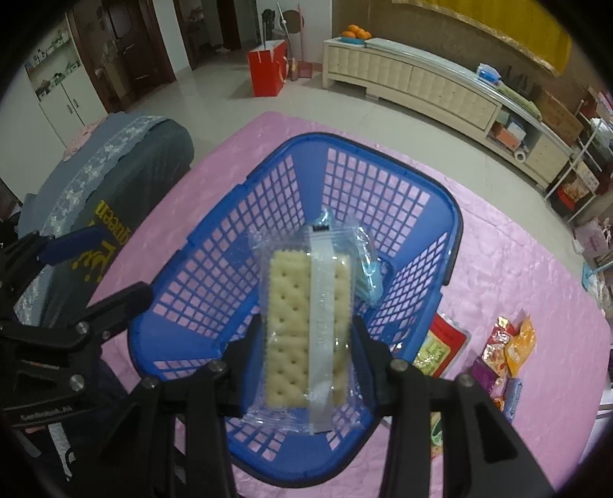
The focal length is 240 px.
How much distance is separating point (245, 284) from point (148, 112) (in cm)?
226.1

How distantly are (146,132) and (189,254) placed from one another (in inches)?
24.19

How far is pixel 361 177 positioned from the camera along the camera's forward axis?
224mm

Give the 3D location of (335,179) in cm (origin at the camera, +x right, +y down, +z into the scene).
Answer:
(3.1, -8.8, 24.4)

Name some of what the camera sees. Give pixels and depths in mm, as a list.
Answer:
- blue basket (238,245): 216 mm
- cracker packet (306,326): 108 mm

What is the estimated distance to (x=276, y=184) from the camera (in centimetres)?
22.1

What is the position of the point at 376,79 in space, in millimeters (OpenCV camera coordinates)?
(433, -1126, 1091)

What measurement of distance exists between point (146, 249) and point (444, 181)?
515mm

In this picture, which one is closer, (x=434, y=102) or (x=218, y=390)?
(x=218, y=390)

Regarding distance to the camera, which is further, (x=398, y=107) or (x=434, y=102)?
(x=398, y=107)

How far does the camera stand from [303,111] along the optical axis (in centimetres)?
118.1

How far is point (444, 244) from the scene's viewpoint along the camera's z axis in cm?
16.5

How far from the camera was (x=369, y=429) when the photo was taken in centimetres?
10.6

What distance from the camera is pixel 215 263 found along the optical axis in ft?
0.647

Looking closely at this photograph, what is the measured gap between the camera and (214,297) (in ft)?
0.714

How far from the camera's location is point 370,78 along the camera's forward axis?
1107 millimetres

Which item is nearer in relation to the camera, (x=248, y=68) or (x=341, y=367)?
(x=341, y=367)

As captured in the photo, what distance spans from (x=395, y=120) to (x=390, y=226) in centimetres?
126.0
